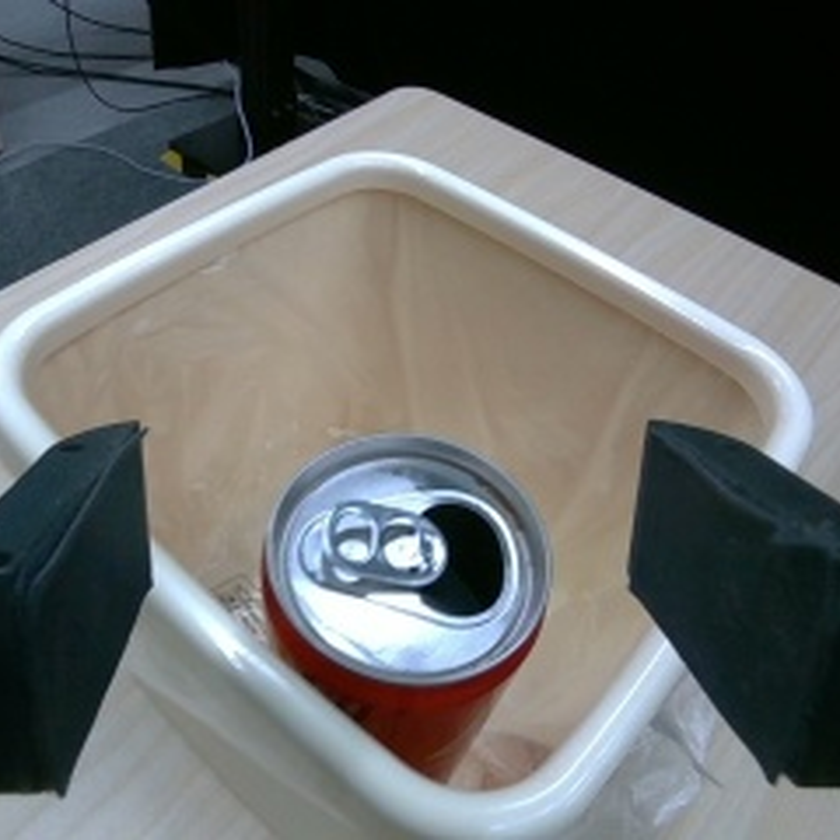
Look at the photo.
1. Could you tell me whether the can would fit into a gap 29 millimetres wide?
nope
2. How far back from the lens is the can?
That's 144 millimetres.
